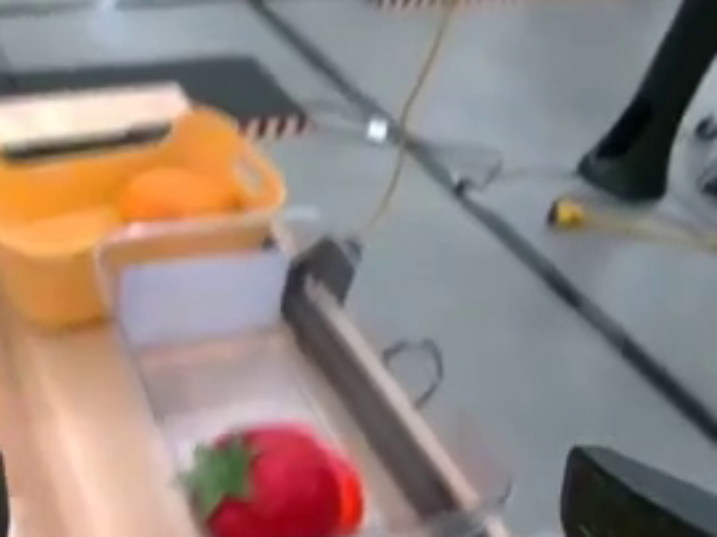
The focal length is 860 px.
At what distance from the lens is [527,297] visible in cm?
220.6

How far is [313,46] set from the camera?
3.09 m

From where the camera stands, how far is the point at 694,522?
0.09 m

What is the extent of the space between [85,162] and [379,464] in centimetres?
31.7

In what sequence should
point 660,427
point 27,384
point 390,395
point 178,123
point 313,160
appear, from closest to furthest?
point 27,384, point 390,395, point 178,123, point 660,427, point 313,160

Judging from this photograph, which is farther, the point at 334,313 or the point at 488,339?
the point at 488,339

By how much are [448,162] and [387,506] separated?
219.7 centimetres

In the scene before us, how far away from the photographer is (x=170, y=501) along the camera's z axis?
1.562 feet

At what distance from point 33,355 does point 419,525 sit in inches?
10.52

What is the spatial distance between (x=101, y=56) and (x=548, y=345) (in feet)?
5.42

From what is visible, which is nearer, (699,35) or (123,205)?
(123,205)

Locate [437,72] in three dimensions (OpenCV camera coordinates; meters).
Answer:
(0.256, -0.673, 3.145)

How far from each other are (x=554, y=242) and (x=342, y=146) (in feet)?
2.14

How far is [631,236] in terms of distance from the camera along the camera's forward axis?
2.54 meters

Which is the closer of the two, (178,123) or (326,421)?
(326,421)

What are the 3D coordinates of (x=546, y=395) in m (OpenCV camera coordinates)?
(0.394, 0.278, 1.935)

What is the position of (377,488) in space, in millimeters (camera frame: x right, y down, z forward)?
(10, 133, 522)

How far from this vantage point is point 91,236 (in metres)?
0.64

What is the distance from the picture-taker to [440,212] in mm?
2418

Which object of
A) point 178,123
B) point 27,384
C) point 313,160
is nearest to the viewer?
point 27,384

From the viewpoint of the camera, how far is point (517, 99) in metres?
3.10

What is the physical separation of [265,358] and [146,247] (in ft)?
0.39

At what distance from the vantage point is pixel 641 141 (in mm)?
2704
